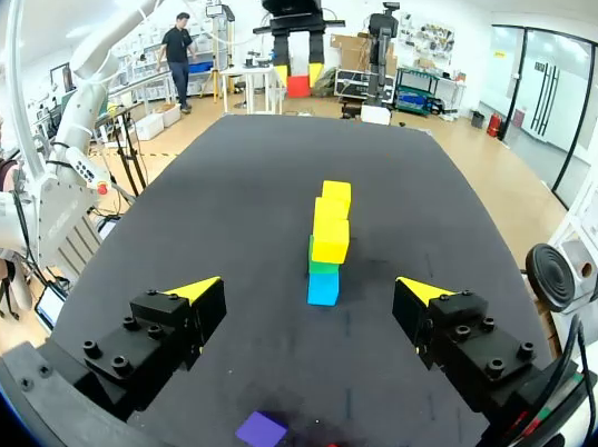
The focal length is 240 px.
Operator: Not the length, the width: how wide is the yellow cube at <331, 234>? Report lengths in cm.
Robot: 3.2
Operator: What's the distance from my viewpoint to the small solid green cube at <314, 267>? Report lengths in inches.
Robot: 9.2
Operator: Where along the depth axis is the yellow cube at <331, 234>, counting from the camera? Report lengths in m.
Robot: 0.204
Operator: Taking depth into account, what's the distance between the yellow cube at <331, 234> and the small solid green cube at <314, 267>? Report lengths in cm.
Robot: 5.2
